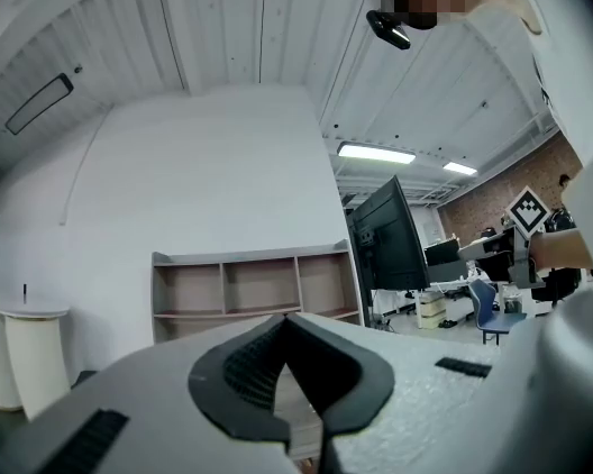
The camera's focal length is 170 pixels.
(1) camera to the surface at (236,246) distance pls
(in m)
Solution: The z-distance from the camera to the surface at (236,246) is 0.794 m.
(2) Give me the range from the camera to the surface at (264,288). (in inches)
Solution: The distance between the lens and the surface at (264,288) is 30.6 in.
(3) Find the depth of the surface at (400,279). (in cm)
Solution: The z-distance from the camera to the surface at (400,279) is 101.5 cm.
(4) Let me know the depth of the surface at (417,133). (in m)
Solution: In this image, the depth of the surface at (417,133) is roughly 2.135 m.
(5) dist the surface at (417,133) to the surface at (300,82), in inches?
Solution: The segment joining the surface at (417,133) and the surface at (300,82) has a length of 80.1 in.
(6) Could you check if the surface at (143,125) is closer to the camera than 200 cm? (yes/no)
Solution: yes
